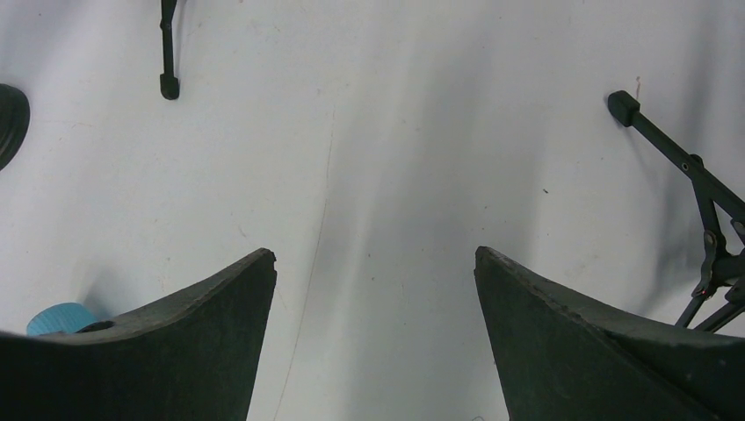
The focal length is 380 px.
Query: Lateral shift needed to align the end effector with the small tripod stand @ 722,267? No need to be exact. Spell it out.
Result: Right by one hundred seventy millimetres
Query: How much further along its pointing direction must the tool tip go to reach the level of the small tripod stand @ 722,267? No need to be exact. Spell it out.
Result: Fourteen millimetres
